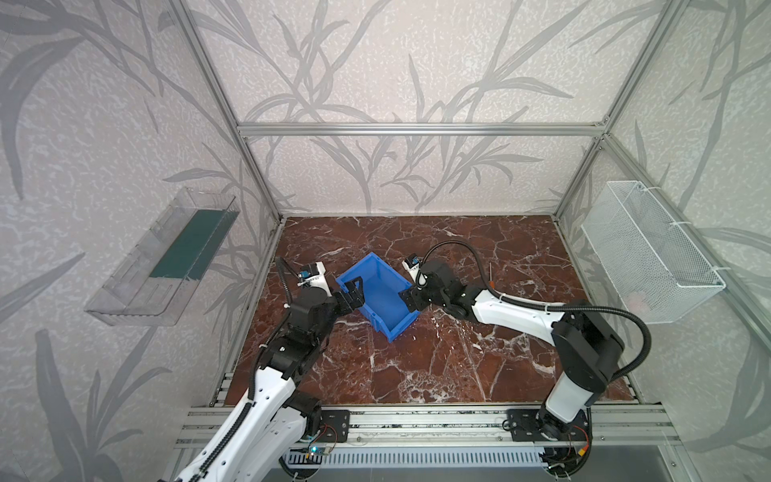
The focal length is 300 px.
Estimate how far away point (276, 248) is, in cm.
112.6
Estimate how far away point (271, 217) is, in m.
1.237
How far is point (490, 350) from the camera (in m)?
0.881
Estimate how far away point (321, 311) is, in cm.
57.5
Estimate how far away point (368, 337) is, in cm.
90.4
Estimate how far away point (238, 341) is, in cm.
92.7
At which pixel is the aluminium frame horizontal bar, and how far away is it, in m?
(577, 129), 0.956 m
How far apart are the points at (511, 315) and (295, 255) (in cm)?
82.7
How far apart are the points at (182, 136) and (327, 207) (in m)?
0.564
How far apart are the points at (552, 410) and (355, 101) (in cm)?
96.6
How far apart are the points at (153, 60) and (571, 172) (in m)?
1.293
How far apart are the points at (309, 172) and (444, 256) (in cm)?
59.9
